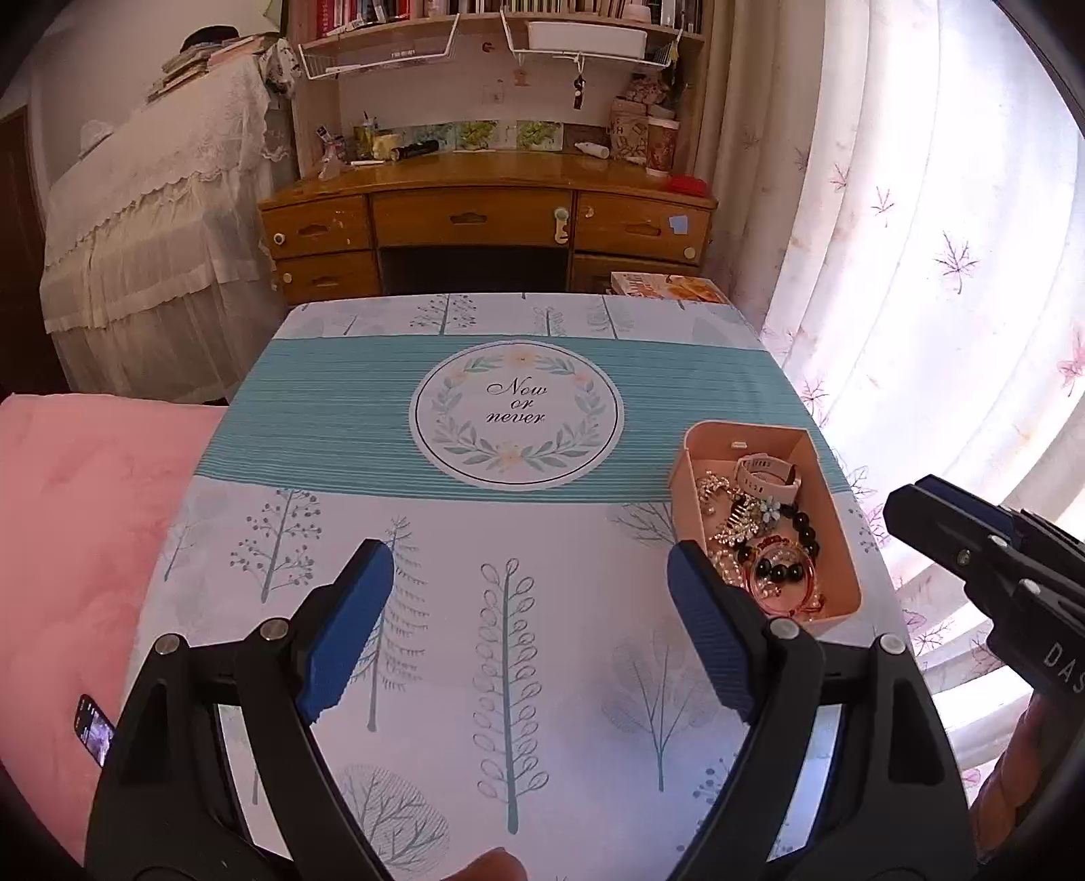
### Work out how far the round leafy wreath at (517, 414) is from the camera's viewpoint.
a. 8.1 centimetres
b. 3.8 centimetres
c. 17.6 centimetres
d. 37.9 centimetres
d

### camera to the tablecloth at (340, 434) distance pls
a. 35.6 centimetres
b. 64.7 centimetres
a

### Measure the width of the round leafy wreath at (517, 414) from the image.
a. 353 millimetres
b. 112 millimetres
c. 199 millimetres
c

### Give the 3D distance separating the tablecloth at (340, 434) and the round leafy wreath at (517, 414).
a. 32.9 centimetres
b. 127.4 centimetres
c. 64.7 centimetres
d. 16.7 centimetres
d

